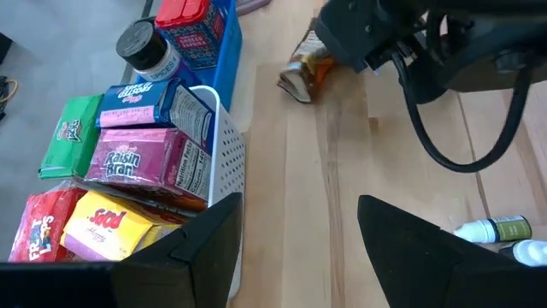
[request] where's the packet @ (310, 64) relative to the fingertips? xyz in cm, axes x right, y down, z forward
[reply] (2.6, -11.6, 18.1)
